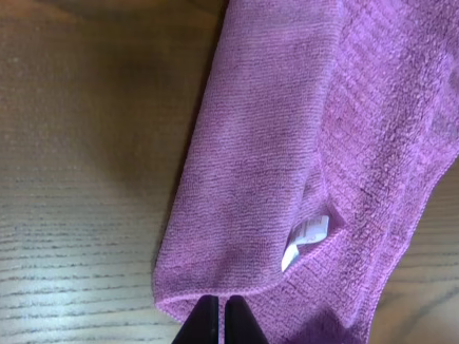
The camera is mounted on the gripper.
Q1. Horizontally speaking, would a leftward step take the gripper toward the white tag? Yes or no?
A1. No.

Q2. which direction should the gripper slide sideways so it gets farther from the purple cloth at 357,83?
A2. Left.

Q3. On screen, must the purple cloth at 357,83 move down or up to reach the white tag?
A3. Down.

